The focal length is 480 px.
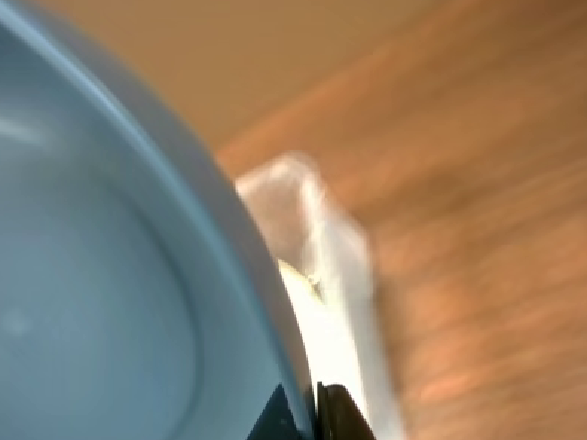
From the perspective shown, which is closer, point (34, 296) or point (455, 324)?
point (34, 296)

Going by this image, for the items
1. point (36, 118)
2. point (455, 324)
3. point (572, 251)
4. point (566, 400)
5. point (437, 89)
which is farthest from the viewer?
point (437, 89)

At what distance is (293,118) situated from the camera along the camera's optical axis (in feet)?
1.947

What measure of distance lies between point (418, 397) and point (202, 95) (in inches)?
15.94

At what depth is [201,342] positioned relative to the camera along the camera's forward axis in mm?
135

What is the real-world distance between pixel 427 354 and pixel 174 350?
0.326m

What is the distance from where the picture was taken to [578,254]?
37.4 centimetres

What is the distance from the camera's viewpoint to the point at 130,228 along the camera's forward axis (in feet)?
0.415

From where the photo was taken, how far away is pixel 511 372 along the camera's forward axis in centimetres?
37.5

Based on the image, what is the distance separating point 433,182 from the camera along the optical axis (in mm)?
465

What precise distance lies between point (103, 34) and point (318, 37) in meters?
0.224

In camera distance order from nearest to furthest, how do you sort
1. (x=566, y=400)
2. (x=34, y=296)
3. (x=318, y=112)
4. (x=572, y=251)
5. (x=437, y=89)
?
(x=34, y=296), (x=566, y=400), (x=572, y=251), (x=437, y=89), (x=318, y=112)

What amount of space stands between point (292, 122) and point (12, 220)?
47.7 centimetres

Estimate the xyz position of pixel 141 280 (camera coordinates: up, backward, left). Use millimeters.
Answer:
(-16, -133, 41)

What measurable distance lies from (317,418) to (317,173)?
476mm

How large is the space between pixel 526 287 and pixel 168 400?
1.095 ft

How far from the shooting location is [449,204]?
0.448 m

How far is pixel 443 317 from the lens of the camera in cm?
41.9

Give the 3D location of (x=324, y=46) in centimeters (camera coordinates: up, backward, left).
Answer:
(19.9, -55.4, -3.7)

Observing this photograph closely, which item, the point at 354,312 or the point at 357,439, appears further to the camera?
the point at 354,312

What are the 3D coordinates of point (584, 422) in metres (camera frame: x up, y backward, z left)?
(-0.149, -0.338, -0.214)

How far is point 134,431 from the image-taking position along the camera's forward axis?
15.6 centimetres

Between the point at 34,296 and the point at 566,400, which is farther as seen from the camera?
the point at 566,400
